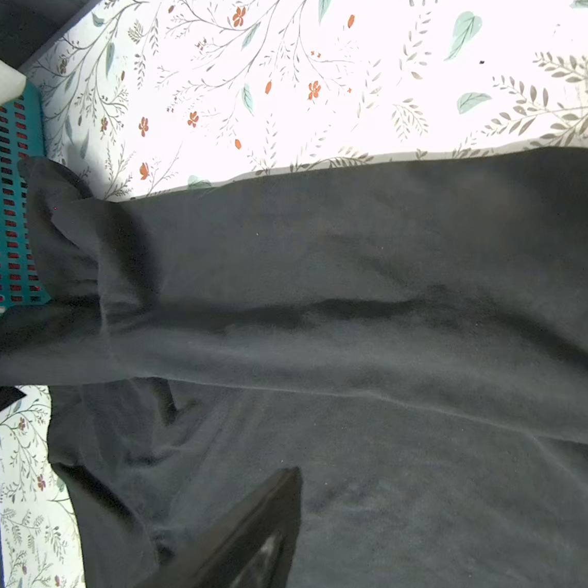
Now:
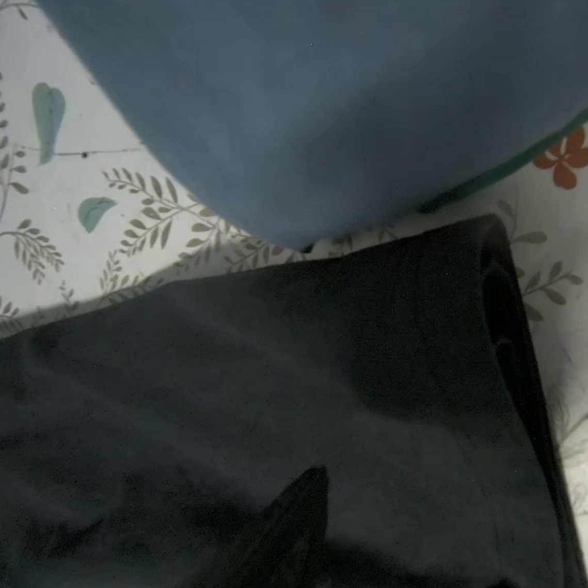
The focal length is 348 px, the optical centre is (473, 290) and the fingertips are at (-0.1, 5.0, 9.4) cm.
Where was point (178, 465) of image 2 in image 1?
[481, 284]
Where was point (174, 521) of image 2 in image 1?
[479, 316]
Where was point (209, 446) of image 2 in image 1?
[527, 270]
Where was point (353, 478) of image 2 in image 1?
out of view
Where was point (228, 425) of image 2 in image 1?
[553, 256]
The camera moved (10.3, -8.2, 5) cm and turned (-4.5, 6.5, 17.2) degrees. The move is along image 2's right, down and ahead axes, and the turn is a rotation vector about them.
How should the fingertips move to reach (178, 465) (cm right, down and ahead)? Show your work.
Match in image 1: (481, 284)
Lens distortion: small
Corrected for the turn = (481, 284) rotated by (4.5, -6.5, -17.2) degrees = (436, 261)
Shift in x = 436 - 178 = 258 px
Pixels from centre = 436 - 473 = -37 px
Depth = (focal length × move right - pixels from centre × move ahead) / shift = (348 × 10.3 - (-37) × 5) / 258 = (3584.4 - (-185)) / 258 = 3769.4 / 258 = 14.6 cm
Right of the camera ≈ -12.4 cm
Down from the camera ≈ 6.9 cm
From the fingertips = (right, down, depth) - fingertips = (-12.4, 6.9, 14.6) - (-0.1, 5.0, 9.4) = (-12.3, 1.9, 5.2) cm
Is that point where the fingertips would close? no
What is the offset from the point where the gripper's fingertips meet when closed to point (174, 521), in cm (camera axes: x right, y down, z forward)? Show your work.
Match in image 1: (479, 316)
Lens distortion: small
Corrected for the turn = (479, 316) rotated by (4.5, -6.5, -17.2) degrees = (443, 292)
Shift in x = 443 - 174 = 269 px
Pixels from centre = 443 - 473 = -30 px
Depth = (focal length × move right - pixels from centre × move ahead) / shift = (348 × 10.3 - (-30) × 5) / 269 = (3584.4 - (-150)) / 269 = 3734.4 / 269 = 13.9 cm
Right of the camera ≈ -11.9 cm
Down from the camera ≈ 8.7 cm
From the fingertips = (right, down, depth) - fingertips = (-11.9, 8.7, 13.9) - (-0.1, 5.0, 9.4) = (-11.8, 3.7, 4.5) cm
Is that point where the fingertips would close? no
